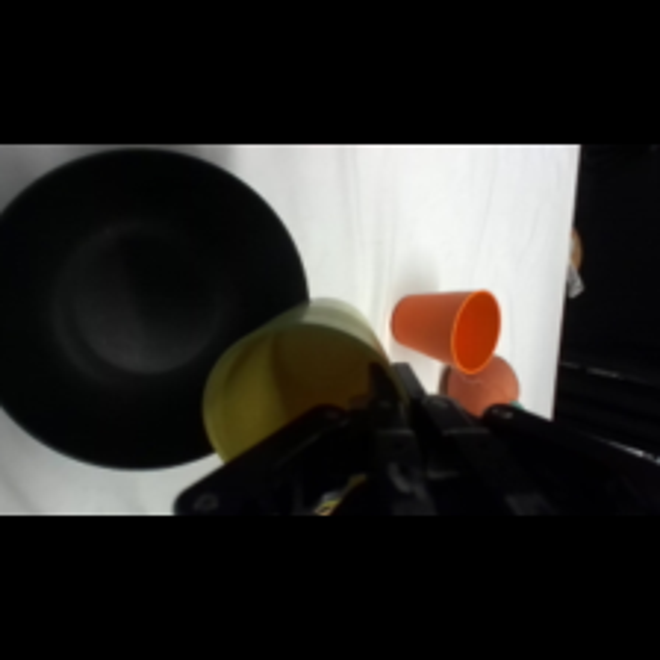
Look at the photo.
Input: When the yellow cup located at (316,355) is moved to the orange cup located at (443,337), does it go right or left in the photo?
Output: Right.
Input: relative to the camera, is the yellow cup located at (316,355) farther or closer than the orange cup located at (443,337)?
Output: Closer.
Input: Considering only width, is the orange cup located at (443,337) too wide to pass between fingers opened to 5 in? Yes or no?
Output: No.
